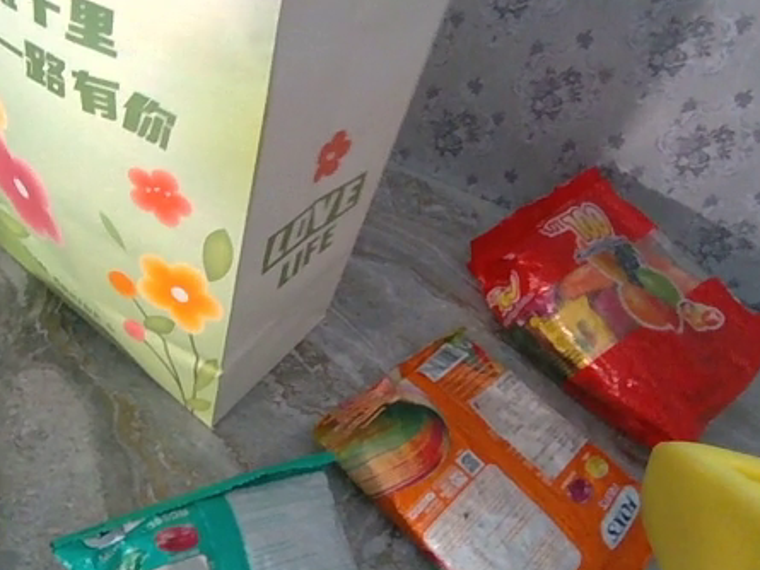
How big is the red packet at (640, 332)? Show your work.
Physical size ≈ 17.2 cm
Opposite edges: (508, 217), (724, 405)
Size in pixels = √((724 − 508)² + (405 − 217)²) = 286 px
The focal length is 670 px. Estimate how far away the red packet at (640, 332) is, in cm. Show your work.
Depth = focal length × physical size / size in pixels = 670 × 17.2 / 286 = 40.3 cm
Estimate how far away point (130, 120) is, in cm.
24.5
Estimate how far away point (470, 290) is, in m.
0.480
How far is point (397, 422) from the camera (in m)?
0.362
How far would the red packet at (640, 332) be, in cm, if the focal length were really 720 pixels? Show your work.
Depth = focal length × physical size / size in pixels = 720 × 17.2 / 286 = 43.3 cm
